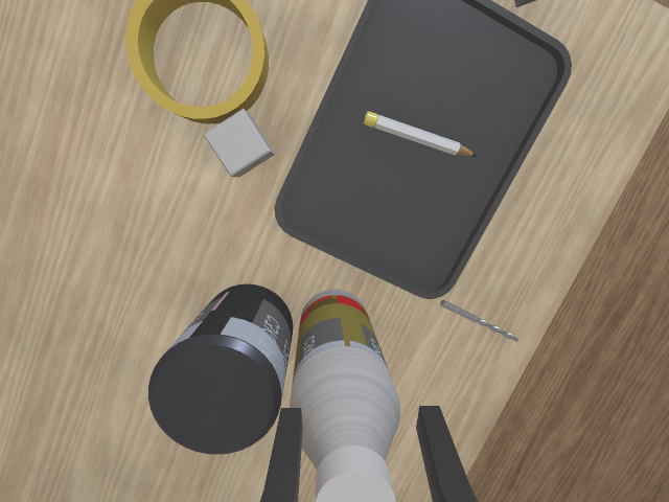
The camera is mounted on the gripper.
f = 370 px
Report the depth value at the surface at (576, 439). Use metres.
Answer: 1.406 m
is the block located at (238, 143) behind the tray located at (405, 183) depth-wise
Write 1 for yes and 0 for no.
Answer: 0
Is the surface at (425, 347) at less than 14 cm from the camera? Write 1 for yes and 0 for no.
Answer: 0
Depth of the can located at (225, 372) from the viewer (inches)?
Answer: 8.0 in
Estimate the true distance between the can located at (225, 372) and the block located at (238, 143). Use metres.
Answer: 0.149 m
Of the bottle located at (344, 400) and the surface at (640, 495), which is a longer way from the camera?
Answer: the surface at (640, 495)
